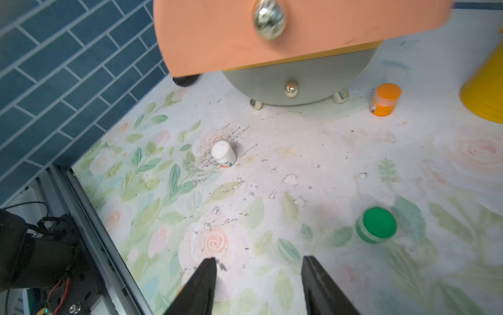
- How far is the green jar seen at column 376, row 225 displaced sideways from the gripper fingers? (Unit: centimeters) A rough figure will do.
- right: 13 centimeters
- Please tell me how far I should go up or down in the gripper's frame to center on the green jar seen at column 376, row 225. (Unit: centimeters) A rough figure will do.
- down: 5 centimeters
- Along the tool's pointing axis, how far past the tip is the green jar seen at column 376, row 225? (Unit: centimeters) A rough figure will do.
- 8 centimeters
